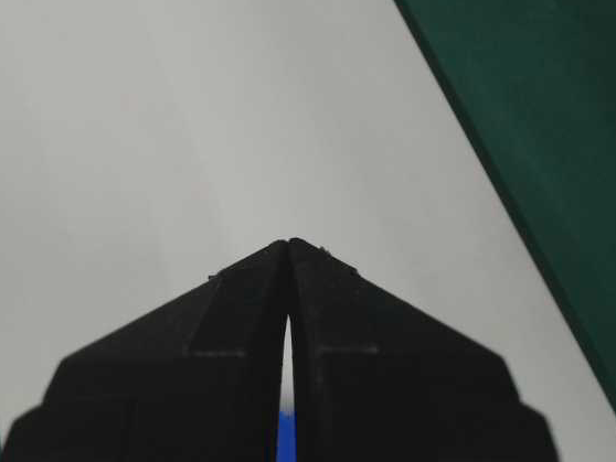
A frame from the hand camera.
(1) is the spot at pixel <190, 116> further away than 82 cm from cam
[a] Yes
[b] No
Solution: [b] No
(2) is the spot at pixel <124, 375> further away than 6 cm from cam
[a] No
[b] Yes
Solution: [b] Yes
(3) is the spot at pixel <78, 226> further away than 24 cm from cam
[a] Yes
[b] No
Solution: [a] Yes
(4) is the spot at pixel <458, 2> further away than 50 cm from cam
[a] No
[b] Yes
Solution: [a] No
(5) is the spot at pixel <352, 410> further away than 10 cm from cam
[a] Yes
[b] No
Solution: [b] No
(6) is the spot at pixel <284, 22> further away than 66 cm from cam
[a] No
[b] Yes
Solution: [a] No
